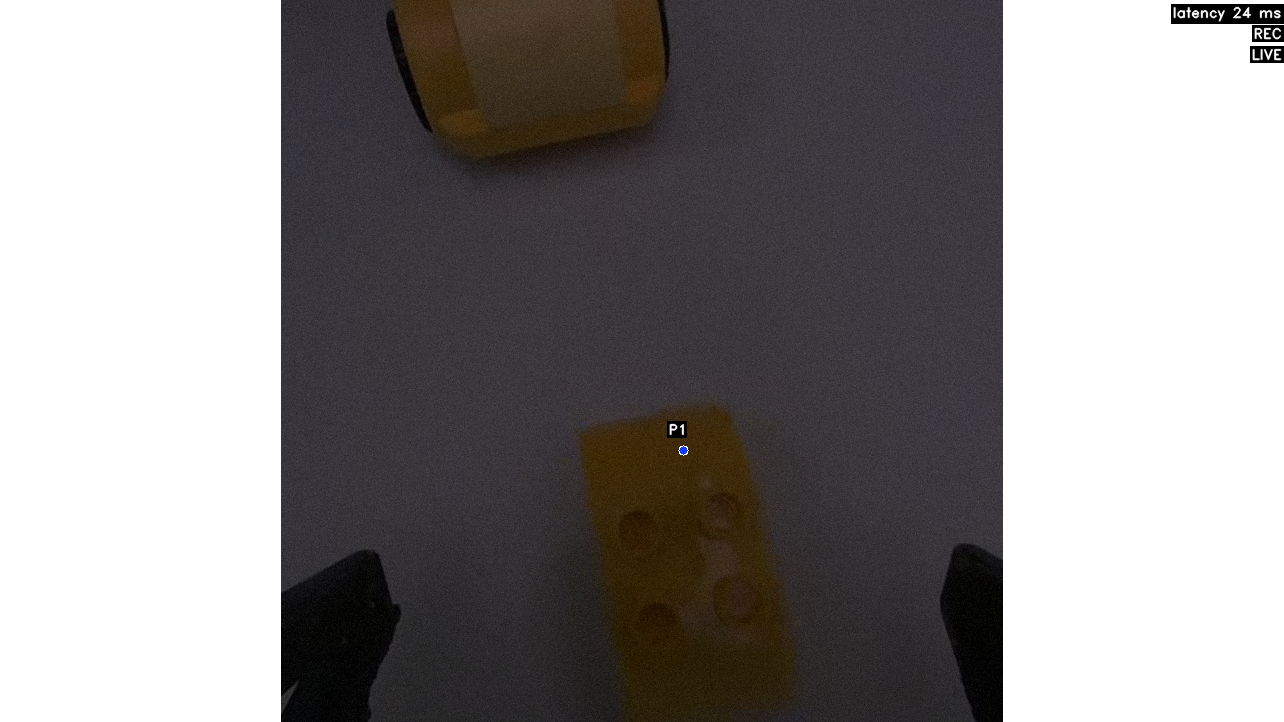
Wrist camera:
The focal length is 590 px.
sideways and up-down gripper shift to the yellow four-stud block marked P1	right: 0 centimeters, up: 1 centimeter
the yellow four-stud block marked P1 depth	11 centimeters
